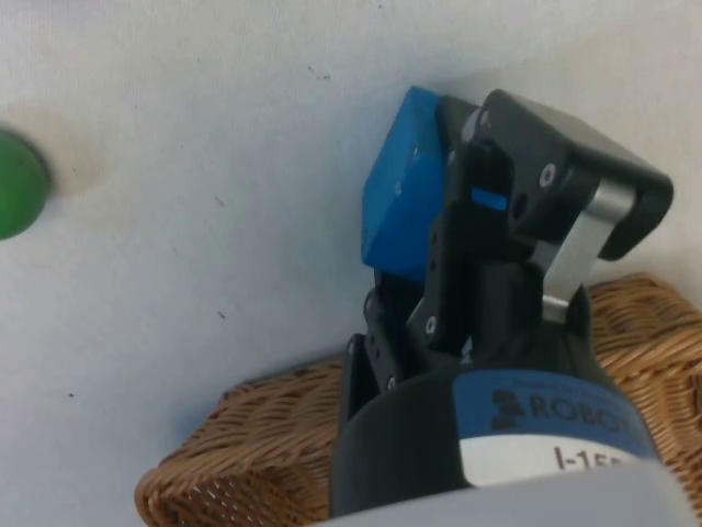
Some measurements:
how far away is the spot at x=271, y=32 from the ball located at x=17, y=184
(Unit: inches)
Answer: 4.3
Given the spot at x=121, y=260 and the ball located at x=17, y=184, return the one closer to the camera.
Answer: ball located at x=17, y=184
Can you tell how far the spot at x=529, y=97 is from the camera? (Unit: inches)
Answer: 9.8
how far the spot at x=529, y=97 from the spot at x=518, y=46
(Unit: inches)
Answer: 0.8
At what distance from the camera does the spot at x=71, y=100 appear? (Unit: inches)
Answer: 10.0
